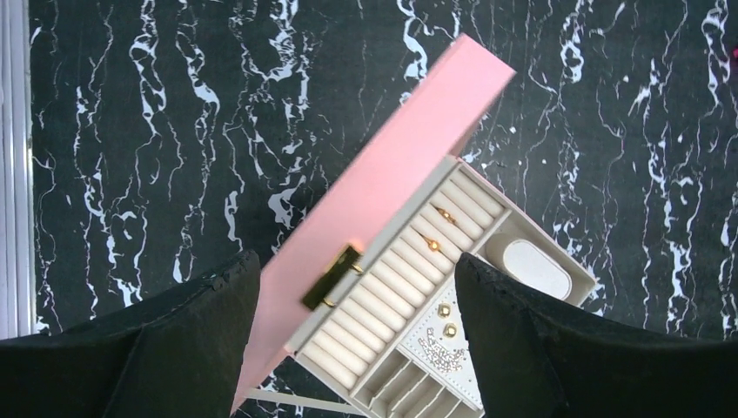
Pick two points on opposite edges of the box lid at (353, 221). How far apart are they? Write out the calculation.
Actual size ~ 2.7 cm
Endpoints: (323, 196), (373, 238)
Size in pixels = sqrt((373 - 323)**2 + (238 - 196)**2) = 65 px
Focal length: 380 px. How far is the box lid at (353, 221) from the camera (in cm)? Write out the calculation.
Distance = focal length * actual size / size in pixels = 380 * 2.7 / 65 = 15.8 cm
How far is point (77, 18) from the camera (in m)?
0.375
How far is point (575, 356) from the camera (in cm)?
6.5
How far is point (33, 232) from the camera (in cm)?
38.9
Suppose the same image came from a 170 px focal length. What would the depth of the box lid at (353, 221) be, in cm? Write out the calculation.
Distance = focal length * actual size / size in pixels = 170 * 2.7 / 65 = 7.1 cm
